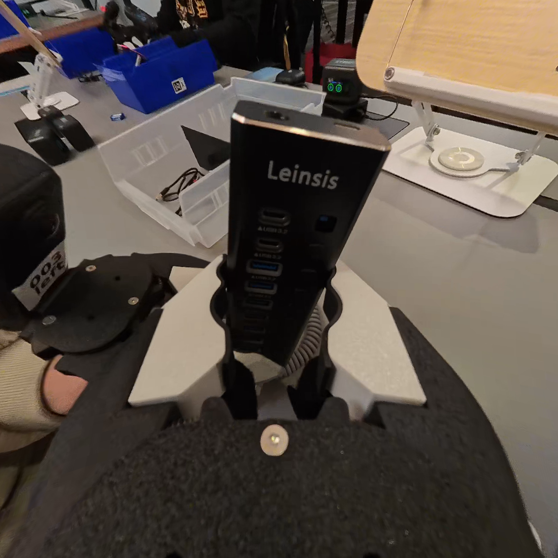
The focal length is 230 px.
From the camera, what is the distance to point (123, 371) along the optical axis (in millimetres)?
68

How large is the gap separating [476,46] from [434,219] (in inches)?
7.07

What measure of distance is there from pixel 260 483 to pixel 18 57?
2131mm

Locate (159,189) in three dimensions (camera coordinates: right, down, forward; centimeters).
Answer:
(-22.0, -16.4, 43.0)

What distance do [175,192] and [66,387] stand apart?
0.337 metres

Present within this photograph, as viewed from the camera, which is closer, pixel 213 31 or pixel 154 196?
pixel 154 196

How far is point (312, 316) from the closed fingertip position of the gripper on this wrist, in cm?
11.8

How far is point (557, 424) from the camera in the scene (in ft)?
0.620

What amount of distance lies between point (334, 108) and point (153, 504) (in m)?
0.611

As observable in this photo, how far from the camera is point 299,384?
0.227 meters

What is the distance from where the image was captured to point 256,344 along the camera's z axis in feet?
0.489

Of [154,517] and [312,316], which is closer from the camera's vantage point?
[154,517]

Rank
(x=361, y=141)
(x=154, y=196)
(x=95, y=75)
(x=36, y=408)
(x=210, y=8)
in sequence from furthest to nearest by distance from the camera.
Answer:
(x=95, y=75) → (x=210, y=8) → (x=154, y=196) → (x=36, y=408) → (x=361, y=141)

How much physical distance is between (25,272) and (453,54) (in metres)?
0.421

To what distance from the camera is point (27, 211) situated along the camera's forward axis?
9.4cm

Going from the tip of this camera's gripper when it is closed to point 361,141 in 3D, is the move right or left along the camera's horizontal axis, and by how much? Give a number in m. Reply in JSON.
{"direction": "right", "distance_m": 0.027}

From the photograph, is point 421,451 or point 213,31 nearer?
point 421,451

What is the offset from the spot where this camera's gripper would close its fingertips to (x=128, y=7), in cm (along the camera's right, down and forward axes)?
(-50.2, -89.0, 62.8)

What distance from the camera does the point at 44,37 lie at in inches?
44.66

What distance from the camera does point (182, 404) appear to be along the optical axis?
0.062 metres

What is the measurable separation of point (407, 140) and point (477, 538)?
1.756ft

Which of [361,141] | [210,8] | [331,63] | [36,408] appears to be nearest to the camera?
[361,141]

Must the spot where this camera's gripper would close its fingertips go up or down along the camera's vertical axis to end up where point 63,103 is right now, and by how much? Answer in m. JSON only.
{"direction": "up", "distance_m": 0.614}

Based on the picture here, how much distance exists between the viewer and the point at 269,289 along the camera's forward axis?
0.119 metres

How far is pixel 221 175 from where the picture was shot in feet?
0.926

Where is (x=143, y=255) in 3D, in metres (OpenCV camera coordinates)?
(-0.103, -0.018, 0.179)

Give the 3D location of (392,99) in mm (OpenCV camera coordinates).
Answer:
(297, -472, 615)
